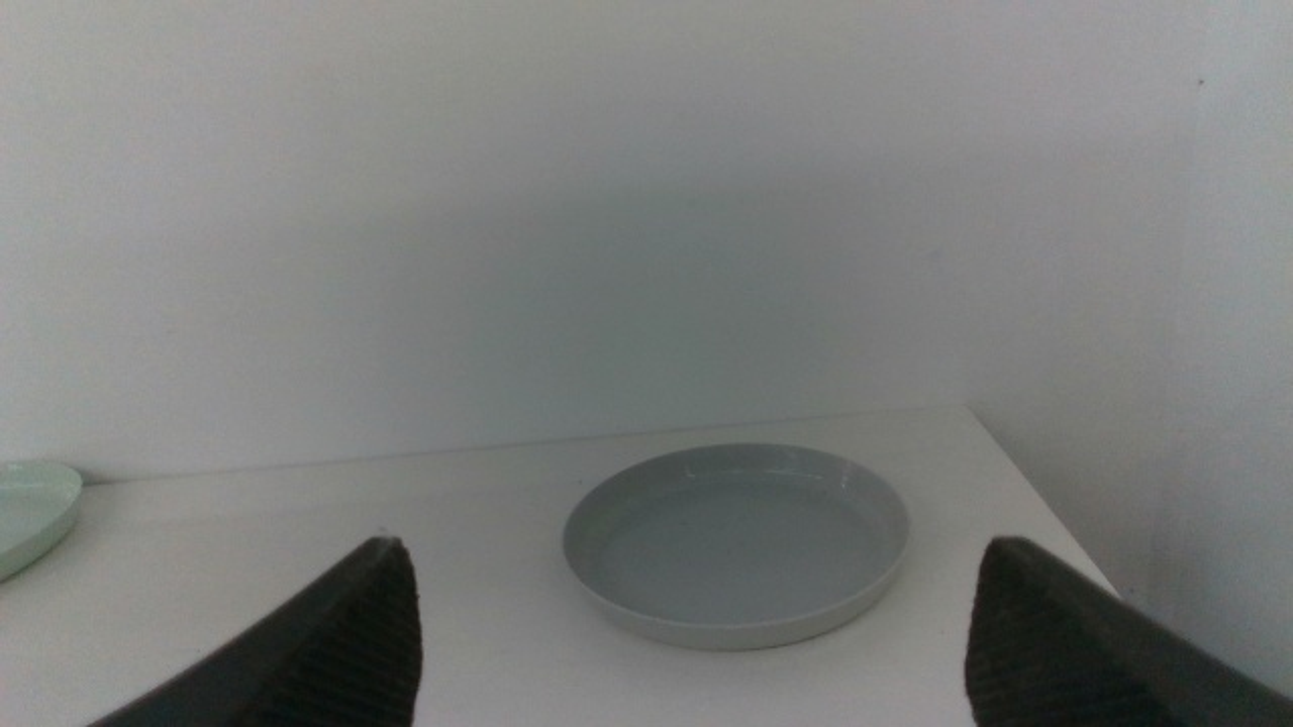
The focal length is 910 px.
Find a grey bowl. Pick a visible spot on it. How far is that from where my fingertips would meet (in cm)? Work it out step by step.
Where the fingertips would meet: pixel (689, 614), depth ≈ 11.9 cm
Grey bowl: pixel (736, 540), depth ≈ 51.0 cm
Forward = object depth − fingertip depth = 51.0 − 11.9 = 39.1 cm
Right of the fingertips ≈ 5.0 cm
Down from the fingertips ≈ 6.4 cm
Straight-line distance = √(forward² + right² + down²) = √(39.1² + 5.0² + 6.4²) = 39.9 cm
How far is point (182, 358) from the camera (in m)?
0.641
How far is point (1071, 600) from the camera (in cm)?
9.7
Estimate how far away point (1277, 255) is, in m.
0.514
